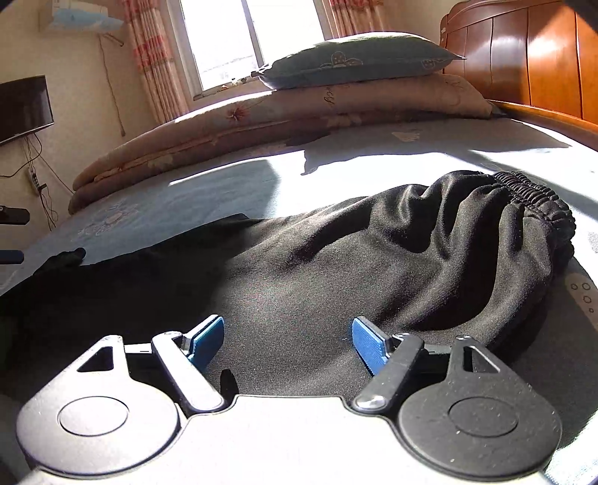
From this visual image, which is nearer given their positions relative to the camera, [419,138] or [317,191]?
[317,191]

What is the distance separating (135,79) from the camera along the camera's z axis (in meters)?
2.034

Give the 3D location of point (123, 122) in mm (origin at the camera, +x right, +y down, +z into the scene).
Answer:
(-1607, -1299, 2114)

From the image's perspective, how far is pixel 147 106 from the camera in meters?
2.238

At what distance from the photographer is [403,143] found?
0.521 meters

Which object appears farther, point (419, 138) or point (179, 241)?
point (419, 138)

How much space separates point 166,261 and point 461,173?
1.020 feet

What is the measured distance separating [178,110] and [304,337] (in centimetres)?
269.6

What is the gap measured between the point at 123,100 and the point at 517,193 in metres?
2.990

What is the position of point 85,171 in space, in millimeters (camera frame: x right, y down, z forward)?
(-1067, -447, 1117)

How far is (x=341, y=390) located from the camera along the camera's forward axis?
0.123 metres

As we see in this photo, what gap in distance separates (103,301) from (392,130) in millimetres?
737

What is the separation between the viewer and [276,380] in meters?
0.136

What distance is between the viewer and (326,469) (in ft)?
0.123

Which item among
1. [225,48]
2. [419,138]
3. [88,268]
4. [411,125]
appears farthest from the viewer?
[225,48]

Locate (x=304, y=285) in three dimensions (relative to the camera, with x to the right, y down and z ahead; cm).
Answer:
(1.0, 2.0, 19.3)

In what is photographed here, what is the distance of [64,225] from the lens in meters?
0.827

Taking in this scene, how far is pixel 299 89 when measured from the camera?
81.7cm

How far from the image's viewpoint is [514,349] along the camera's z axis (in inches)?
4.29

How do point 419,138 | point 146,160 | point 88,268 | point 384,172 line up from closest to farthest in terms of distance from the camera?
point 88,268
point 384,172
point 419,138
point 146,160

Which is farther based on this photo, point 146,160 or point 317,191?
point 146,160

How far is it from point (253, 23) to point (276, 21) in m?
0.209

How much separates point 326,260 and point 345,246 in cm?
1.9
